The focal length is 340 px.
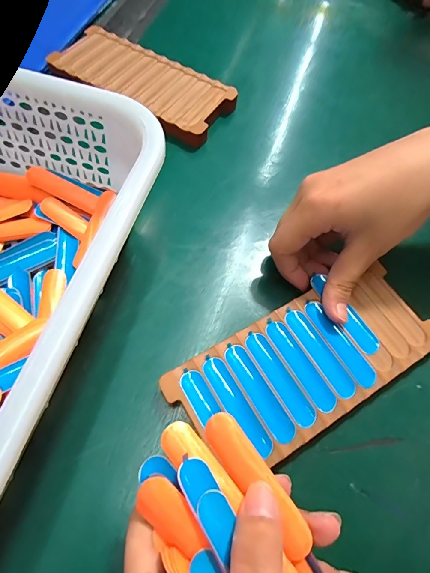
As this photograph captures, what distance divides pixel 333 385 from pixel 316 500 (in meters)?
0.065

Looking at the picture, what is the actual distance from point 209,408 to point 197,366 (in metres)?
0.026

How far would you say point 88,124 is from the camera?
22.8cm

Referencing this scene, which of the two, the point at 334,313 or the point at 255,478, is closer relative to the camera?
the point at 255,478

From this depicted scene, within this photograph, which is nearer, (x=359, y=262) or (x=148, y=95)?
(x=359, y=262)

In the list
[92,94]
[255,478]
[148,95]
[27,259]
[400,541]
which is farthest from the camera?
[148,95]

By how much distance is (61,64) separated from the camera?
12.91 inches

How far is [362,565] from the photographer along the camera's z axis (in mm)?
182

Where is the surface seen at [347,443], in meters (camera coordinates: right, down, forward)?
(0.081, 0.097, 0.211)

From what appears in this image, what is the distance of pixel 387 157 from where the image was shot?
0.664ft

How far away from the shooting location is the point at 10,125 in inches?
9.63

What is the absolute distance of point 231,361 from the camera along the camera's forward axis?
0.215 meters

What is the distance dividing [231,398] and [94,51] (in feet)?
1.159

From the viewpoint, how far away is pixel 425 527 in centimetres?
19.2

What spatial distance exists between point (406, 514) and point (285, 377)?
0.327 feet

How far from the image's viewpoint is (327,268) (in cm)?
25.3

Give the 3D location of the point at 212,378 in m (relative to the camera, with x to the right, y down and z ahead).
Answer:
(-0.001, 0.056, 0.210)

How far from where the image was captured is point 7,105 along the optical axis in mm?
233

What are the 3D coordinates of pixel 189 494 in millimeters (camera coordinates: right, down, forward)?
(-10, 83, 137)

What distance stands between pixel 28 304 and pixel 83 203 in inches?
3.32

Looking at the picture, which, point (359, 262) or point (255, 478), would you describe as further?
point (359, 262)

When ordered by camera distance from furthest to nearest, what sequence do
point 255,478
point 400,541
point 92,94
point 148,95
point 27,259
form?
1. point 148,95
2. point 27,259
3. point 92,94
4. point 400,541
5. point 255,478

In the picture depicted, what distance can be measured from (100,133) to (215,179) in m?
0.103
